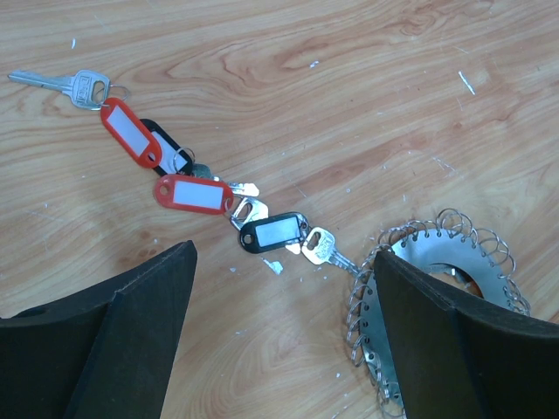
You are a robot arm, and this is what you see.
Query: If the red-tagged key located at [119, 120] were nudged slightly to the right from the camera's view, would the red-tagged key located at [119, 120] and the bare key located at [319, 249] end up closer together or further apart?
A: closer together B: further apart
Result: A
Query: In pixel coordinates with the origin at the top-left and y increasing downward, which has the larger y value: the red-tagged key located at [119, 120] or the bare key located at [319, 249]?
A: the red-tagged key B: the bare key
Result: B
Query: To bring the red-tagged key located at [119, 120] into the middle of the view after focusing on the bare key located at [319, 249], should I tell the operator to pan right or left?
A: right B: left
Result: B
Query: Using the usual image convention with the origin at the top-left corner, which has a greater row index: the bare key located at [319, 249] or the red-tagged key located at [119, 120]?
A: the bare key B: the red-tagged key
Result: A
